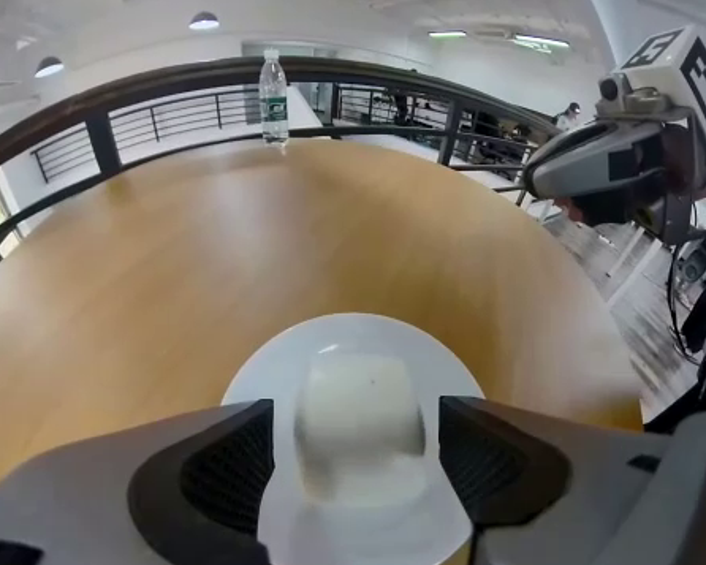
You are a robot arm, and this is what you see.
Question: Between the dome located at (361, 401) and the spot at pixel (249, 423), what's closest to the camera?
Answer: Closer: the spot at pixel (249, 423)

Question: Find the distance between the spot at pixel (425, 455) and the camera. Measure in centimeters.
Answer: Roughly 10.9 cm.

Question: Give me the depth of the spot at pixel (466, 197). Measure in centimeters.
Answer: 37.7 cm or so.

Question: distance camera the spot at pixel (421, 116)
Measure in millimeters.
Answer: Close to 3811 mm.

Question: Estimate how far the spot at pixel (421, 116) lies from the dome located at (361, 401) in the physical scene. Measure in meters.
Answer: Just about 5.022 m.

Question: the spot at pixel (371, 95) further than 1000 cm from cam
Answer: no

